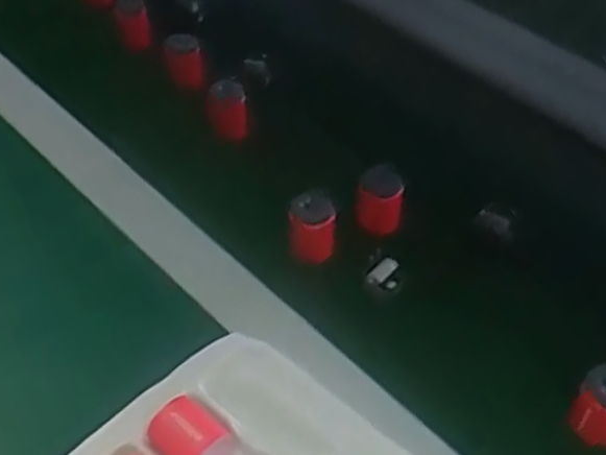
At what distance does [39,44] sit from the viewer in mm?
813

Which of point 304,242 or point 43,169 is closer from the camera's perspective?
point 304,242

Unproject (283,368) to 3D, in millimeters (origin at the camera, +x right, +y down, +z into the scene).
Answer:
(-12, 83, 470)

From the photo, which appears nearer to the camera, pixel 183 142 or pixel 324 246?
pixel 324 246

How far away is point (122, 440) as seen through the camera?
432mm

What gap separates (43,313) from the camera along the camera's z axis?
0.620 meters

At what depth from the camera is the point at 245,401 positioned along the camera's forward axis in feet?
1.495

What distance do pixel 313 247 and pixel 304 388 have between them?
0.113 metres

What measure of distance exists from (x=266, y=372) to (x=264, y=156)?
0.929ft

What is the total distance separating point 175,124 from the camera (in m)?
0.729

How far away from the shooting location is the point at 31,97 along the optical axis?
0.760 m

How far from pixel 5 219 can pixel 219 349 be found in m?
0.223

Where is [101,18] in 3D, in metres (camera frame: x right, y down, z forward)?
(-0.186, -0.194, 0.747)

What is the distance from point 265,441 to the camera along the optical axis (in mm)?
441

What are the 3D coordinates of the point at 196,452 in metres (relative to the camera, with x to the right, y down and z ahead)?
(-0.055, 0.116, 0.415)

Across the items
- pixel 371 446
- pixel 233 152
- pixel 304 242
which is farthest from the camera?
pixel 233 152

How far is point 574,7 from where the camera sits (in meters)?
1.146

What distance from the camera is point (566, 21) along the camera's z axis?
45.57 inches

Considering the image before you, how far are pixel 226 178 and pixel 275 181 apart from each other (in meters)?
0.043

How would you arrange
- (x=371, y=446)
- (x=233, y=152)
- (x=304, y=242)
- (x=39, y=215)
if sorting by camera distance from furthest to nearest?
(x=233, y=152) → (x=39, y=215) → (x=304, y=242) → (x=371, y=446)

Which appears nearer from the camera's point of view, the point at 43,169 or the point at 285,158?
the point at 43,169

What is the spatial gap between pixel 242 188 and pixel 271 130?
5.8cm

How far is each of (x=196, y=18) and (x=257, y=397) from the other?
432mm
